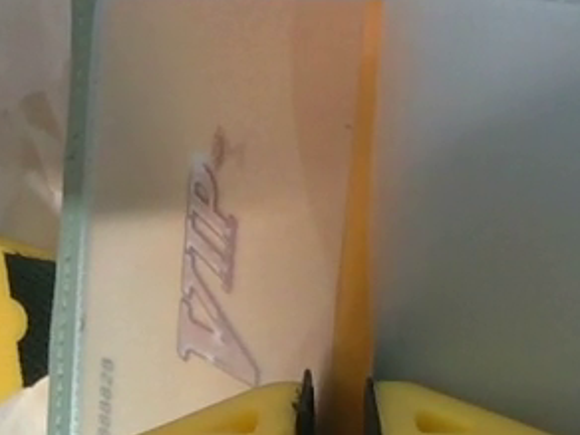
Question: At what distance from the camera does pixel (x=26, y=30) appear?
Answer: around 15.5cm

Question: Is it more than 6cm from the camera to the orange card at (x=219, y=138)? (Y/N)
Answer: Y

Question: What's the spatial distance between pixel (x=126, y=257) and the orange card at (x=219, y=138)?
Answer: around 2.8cm

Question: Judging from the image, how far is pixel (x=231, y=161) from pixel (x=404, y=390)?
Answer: around 4.0cm

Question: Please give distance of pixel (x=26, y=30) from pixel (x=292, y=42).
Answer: around 7.6cm

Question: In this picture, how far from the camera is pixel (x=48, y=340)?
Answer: around 14.5cm

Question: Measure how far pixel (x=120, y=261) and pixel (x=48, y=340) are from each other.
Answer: around 2.8cm

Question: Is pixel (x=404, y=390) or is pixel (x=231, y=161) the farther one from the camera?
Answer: pixel (x=231, y=161)

